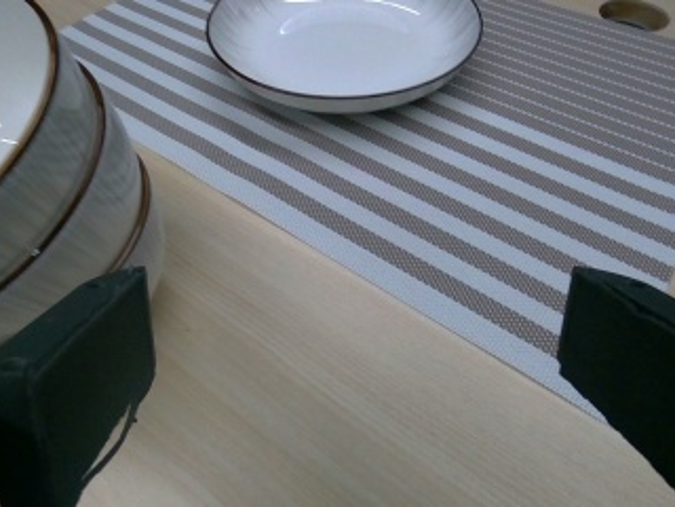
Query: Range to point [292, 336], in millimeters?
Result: 209
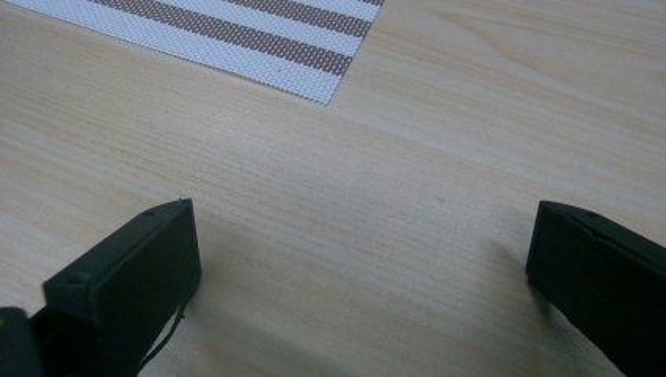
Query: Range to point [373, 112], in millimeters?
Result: 122
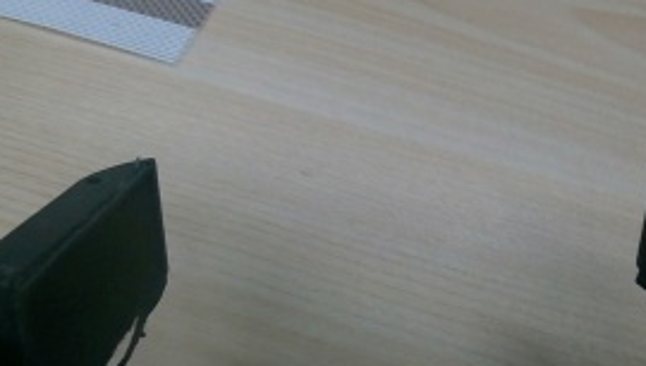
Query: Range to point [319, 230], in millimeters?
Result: 126
